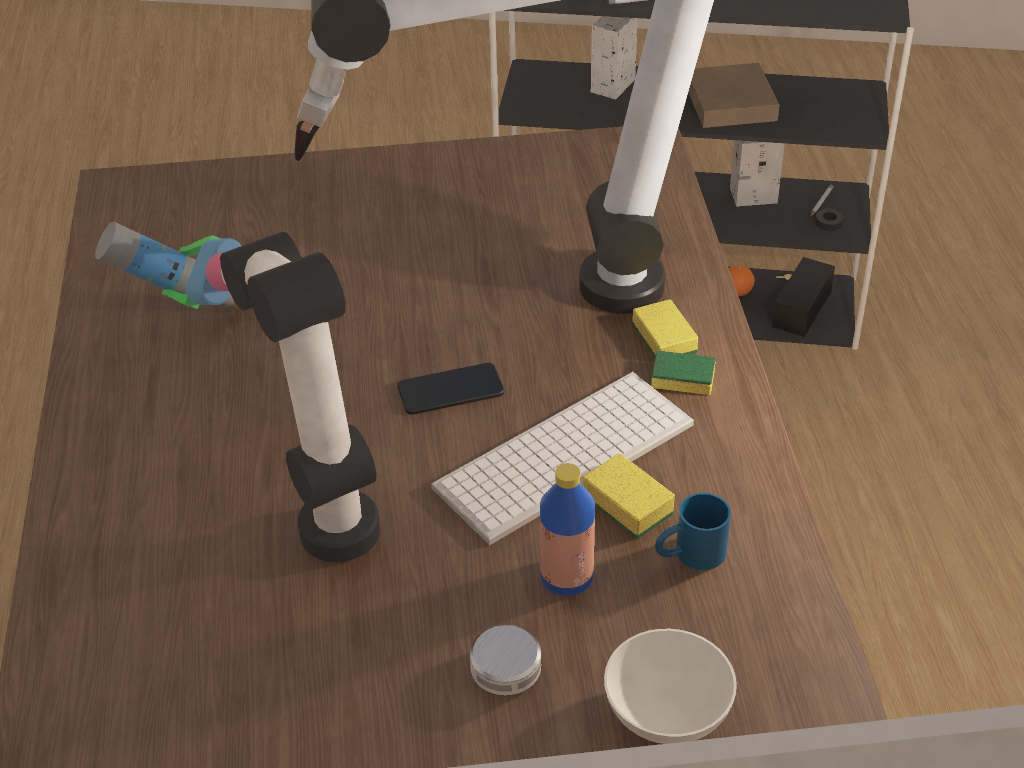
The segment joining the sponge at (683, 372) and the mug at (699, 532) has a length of 0.3 metres.
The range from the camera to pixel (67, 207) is 4.1 metres.
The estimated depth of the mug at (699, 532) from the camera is 1.9 metres.
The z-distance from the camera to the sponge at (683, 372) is 2.2 metres.
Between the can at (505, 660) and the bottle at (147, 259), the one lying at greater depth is the bottle.
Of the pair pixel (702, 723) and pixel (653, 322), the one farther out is pixel (653, 322).
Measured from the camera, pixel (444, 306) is 2.4 metres away.
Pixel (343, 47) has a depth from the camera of 2.0 metres.
